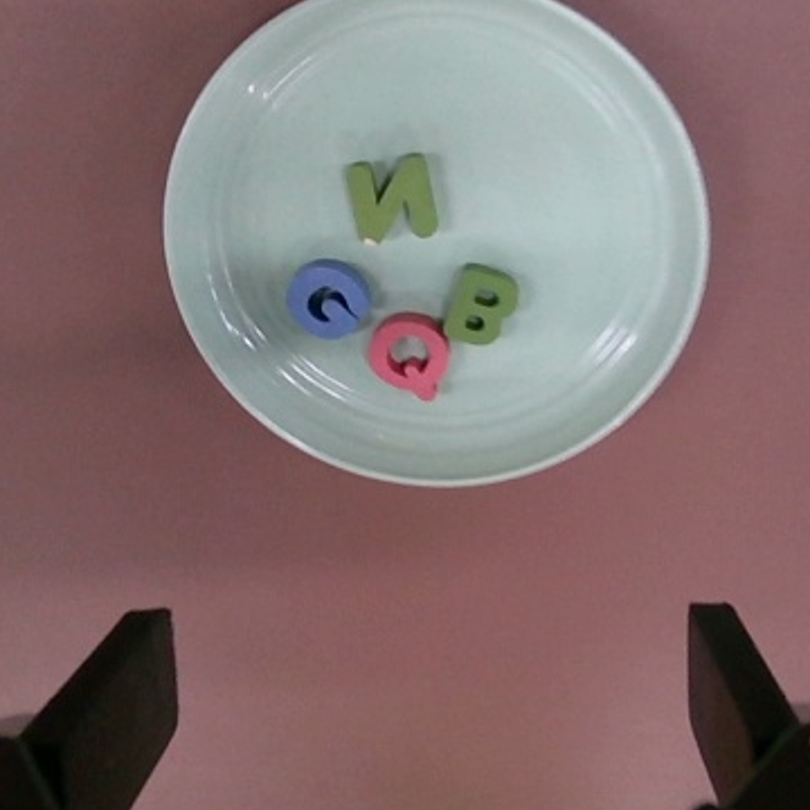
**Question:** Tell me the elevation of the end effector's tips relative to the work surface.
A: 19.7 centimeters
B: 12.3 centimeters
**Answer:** A

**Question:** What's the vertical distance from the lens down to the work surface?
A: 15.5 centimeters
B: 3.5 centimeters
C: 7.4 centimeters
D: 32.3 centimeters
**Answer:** D

